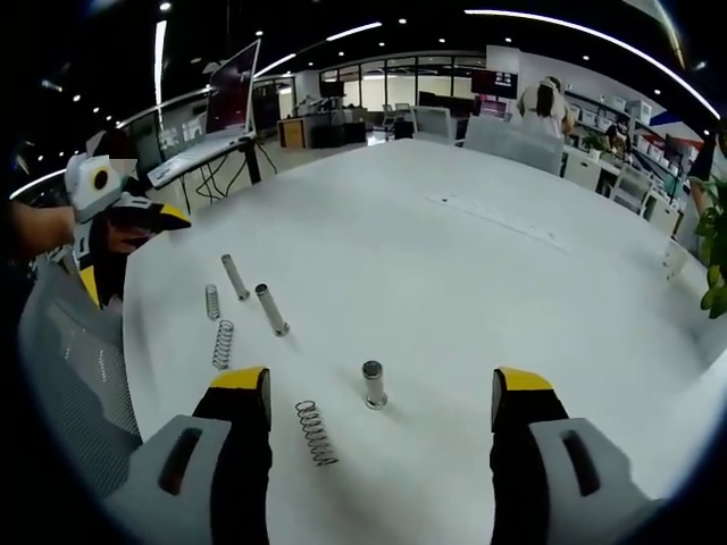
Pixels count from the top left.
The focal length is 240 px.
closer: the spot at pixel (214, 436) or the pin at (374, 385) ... The spot at pixel (214, 436).
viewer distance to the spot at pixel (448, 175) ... 57 cm.
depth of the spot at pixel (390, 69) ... 447 cm.
